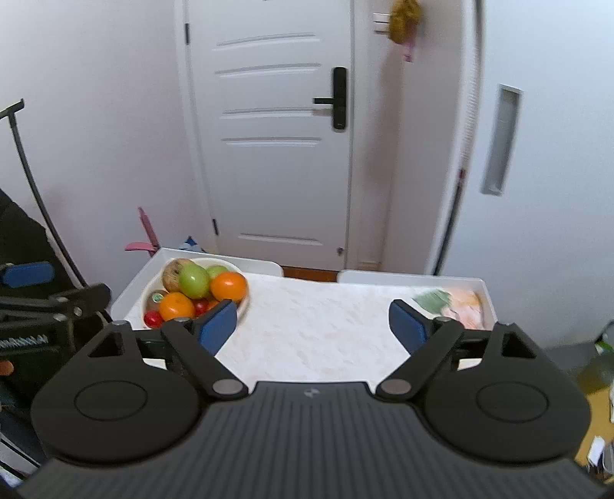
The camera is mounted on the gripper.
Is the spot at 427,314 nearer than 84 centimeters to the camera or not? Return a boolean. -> True
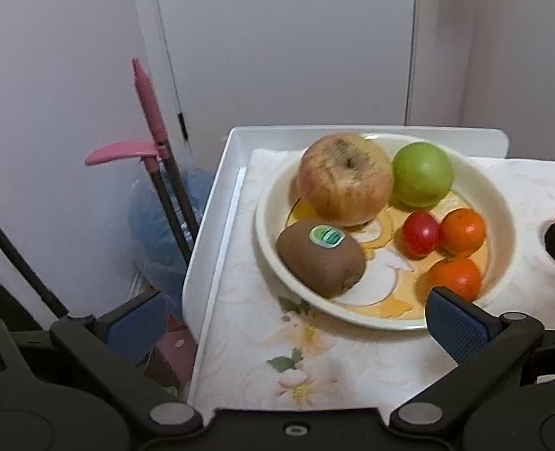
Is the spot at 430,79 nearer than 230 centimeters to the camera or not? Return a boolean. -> True
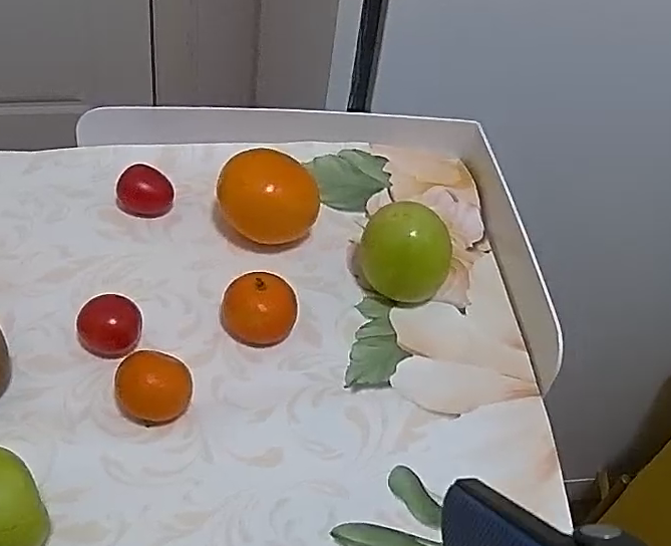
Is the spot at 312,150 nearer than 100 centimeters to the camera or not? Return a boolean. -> True
